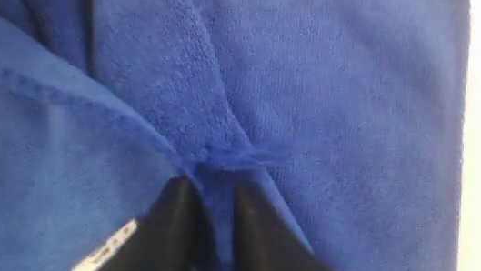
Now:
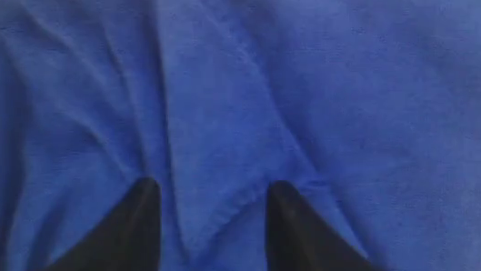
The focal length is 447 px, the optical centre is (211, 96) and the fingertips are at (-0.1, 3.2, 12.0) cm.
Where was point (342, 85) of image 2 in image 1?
[276, 56]
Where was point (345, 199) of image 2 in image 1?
[279, 171]
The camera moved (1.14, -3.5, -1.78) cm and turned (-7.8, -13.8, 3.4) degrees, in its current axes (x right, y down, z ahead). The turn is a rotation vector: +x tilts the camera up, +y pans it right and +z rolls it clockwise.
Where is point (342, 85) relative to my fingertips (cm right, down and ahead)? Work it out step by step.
In image 1: (276, 56)
Lens distortion: small
Without the rotation = (276, 56) rotated by (7.8, 13.8, -3.4) degrees = (391, -19)
Parallax in y = -19 - 85 = -104 px
Pixels from centre = -19 - 96 = -115 px
Depth = (focal length * move down - pixels from centre * move ahead) / parallax = (447 * (-3.5) - (-115) * (-1.78)) / (-104) = (-1564.5 - 204.7) / (-104) = -1769.2 / (-104) = 17.0 cm
Right of the camera = (x - centre x) * depth / focal length = (342 - 211) * 17.0 / 447 = 5.0 cm
Down from the camera = (y - centre y) * depth / focal length = (85 - 96) * 17.0 / 447 = -0.4 cm
From the fingertips = (right, down, depth) - fingertips = (5.0, -0.4, 17.0) - (-0.1, 3.2, 12.0) = (5.1, -3.6, 5.0) cm
If I closed now, would that point be between the fingertips? no
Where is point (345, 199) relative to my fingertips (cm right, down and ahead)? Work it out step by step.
In image 1: (279, 171)
Lens distortion: small
Without the rotation = (279, 171) rotated by (7.8, 13.8, -3.4) degrees = (397, 105)
Parallax in y = 105 - 199 = -94 px
Pixels from centre = 105 - 96 = 9 px
Depth = (focal length * move down - pixels from centre * move ahead) / parallax = (447 * (-3.5) - 9 * (-1.78)) / (-94) = (-1564.5 - (-16.02)) / (-94) = -1548.48 / (-94) = 16.5 cm
Right of the camera = (x - centre x) * depth / focal length = (345 - 211) * 16.5 / 447 = 4.9 cm
Down from the camera = (y - centre y) * depth / focal length = (199 - 96) * 16.5 / 447 = 3.8 cm
From the fingertips = (right, down, depth) - fingertips = (4.9, 3.8, 16.5) - (-0.1, 3.2, 12.0) = (5.0, 0.6, 4.5) cm
If I closed now, would that point be between the fingertips? no
